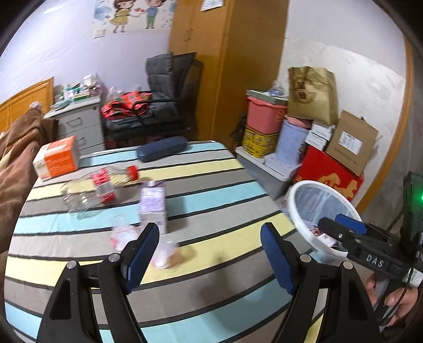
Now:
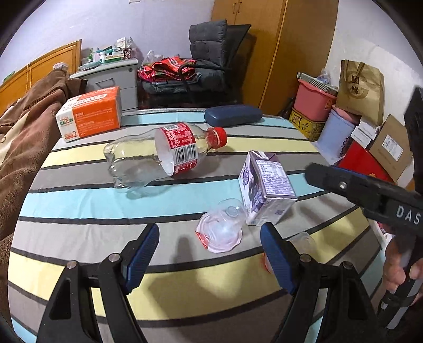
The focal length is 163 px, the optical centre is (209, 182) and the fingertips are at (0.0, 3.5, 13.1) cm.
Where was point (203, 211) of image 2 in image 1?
[117, 225]
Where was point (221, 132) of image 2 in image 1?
[133, 169]
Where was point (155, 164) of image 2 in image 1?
[94, 196]
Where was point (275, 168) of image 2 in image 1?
[155, 192]
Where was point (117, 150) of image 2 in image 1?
[68, 189]
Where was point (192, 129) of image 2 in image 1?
[109, 172]
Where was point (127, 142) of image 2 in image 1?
[74, 183]
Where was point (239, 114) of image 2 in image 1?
[165, 147]
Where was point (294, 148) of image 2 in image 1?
[214, 169]
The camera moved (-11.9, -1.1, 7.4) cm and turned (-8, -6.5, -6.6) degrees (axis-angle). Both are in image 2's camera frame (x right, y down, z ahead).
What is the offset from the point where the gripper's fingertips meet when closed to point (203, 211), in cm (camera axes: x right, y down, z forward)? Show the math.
Match in image 1: (117, 225)
Lens distortion: too large to triangulate
Depth by eye ≈ 17.5 cm
Right of the camera = (x - centre x) * depth / focal length = (203 - 209) * 17.5 / 163 = -0.6 cm
Down from the camera = (y - centre y) * depth / focal length = (211 - 182) * 17.5 / 163 = 3.1 cm
Offset = (right, down, depth) - fingertips = (-0.6, 3.1, 17.5) - (0.0, 3.5, 13.1) = (-0.6, -0.4, 4.4) cm
Between the fingers? no
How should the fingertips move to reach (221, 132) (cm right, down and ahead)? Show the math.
Match in image 1: (133, 169)
Lens distortion: too large to triangulate
Depth by eye ≈ 21.5 cm
Right of the camera ≈ 1.7 cm
Down from the camera ≈ -6.8 cm
Offset = (right, down, depth) - fingertips = (1.7, -6.8, 21.5) - (0.0, 3.5, 13.1) = (1.7, -10.3, 8.4) cm
Between the fingers? no
